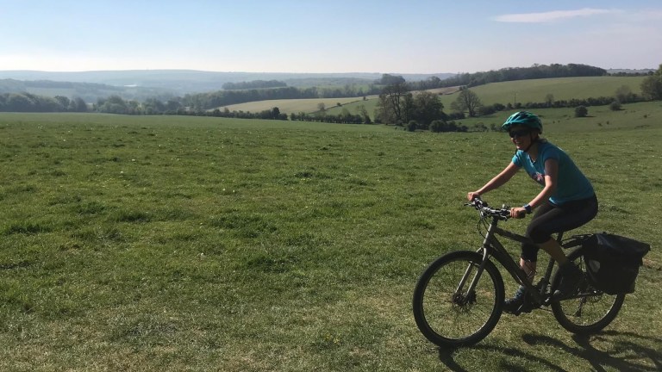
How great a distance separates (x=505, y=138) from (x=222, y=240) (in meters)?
26.2

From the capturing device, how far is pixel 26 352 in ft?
14.3

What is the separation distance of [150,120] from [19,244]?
48422 mm

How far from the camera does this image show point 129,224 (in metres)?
8.59

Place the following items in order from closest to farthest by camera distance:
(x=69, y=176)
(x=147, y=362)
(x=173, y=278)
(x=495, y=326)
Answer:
(x=147, y=362), (x=495, y=326), (x=173, y=278), (x=69, y=176)

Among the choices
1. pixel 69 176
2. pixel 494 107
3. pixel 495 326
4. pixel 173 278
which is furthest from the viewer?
pixel 494 107

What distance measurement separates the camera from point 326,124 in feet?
176

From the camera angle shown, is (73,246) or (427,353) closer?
(427,353)

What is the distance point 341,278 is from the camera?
651cm

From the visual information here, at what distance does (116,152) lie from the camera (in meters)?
17.2

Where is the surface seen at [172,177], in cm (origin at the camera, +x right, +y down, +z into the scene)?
(-488, -25, 1327)

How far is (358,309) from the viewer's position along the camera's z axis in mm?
5555

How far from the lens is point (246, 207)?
33.5 ft

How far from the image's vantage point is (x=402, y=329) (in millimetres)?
5082

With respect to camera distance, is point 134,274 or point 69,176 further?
point 69,176

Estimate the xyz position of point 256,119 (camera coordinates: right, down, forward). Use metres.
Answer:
(-10.44, -9.35, 60.19)

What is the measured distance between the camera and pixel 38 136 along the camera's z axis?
21.3m

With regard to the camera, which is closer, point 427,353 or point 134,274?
point 427,353

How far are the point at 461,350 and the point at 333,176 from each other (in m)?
9.93

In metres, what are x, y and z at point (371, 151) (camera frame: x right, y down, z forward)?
(1.95, -1.70, 20.92)

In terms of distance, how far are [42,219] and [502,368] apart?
28.0ft

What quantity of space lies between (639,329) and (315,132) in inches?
1037

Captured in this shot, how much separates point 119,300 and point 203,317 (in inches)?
49.2
